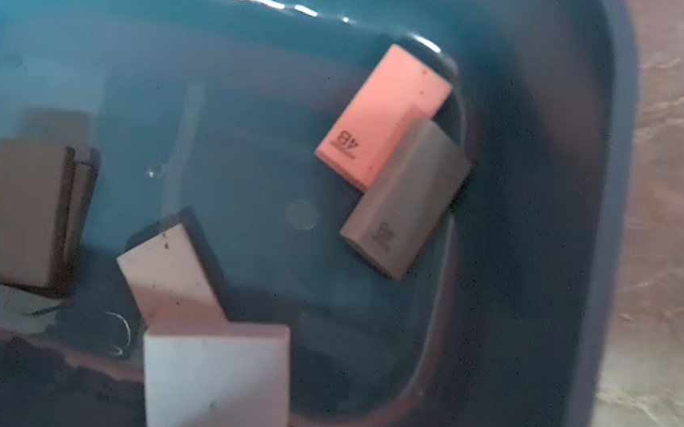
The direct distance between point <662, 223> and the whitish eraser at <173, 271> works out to 167 millimetres.
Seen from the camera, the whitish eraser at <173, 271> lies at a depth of 171 millimetres.
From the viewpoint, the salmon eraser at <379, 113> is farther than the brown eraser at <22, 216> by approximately 32 millimetres.
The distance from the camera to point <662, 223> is 212 millimetres.
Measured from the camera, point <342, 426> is 181 millimetres away.
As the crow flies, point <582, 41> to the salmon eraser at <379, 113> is 61 millimetres.
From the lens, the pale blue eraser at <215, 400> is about 89 millimetres away.
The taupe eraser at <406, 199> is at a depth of 180 millimetres.
